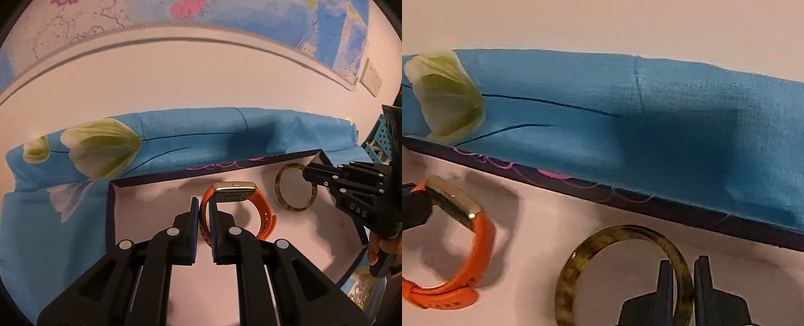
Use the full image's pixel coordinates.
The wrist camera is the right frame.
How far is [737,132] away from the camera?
0.172 m

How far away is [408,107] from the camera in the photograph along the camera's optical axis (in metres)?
0.334

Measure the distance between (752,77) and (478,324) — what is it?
193 millimetres

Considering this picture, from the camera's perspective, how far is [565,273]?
14.7cm

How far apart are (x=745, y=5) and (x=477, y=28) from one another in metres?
0.203

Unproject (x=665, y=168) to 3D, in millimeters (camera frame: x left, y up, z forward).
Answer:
(-38, -4, 205)

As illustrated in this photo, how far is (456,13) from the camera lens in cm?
24.7

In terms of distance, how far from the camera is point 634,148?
0.209 m

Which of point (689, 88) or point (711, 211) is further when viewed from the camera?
point (689, 88)

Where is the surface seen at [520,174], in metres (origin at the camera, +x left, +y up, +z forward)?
(0.044, -0.006, 0.178)

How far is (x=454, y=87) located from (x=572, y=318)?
0.745 feet

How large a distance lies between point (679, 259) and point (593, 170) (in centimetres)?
11.2

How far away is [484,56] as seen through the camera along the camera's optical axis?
0.825 ft

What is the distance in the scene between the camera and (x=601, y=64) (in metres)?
0.206

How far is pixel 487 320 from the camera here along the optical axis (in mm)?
151

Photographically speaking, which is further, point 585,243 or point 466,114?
point 466,114

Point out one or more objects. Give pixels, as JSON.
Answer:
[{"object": "tortoiseshell bangle", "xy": [590, 252]}]

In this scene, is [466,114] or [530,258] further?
[466,114]
